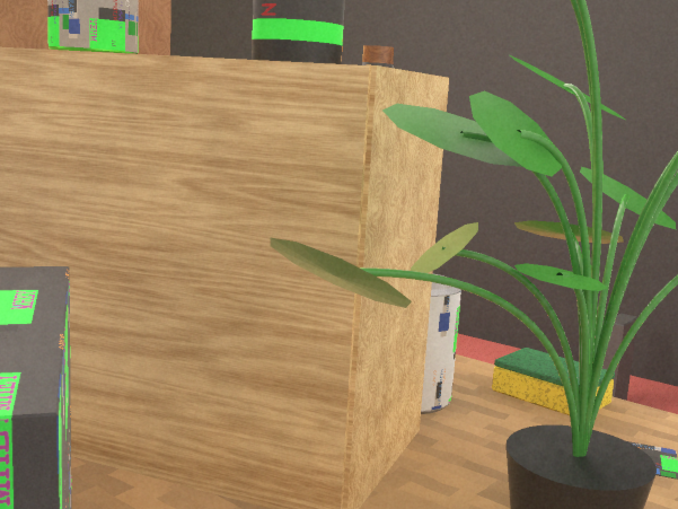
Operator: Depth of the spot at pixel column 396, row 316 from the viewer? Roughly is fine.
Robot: around 0.54 metres
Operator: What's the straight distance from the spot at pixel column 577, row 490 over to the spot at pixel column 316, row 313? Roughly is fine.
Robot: around 0.18 metres
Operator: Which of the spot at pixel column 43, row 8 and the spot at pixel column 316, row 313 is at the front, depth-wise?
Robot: the spot at pixel column 316, row 313
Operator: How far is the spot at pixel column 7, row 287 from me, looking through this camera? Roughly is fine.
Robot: around 0.39 metres
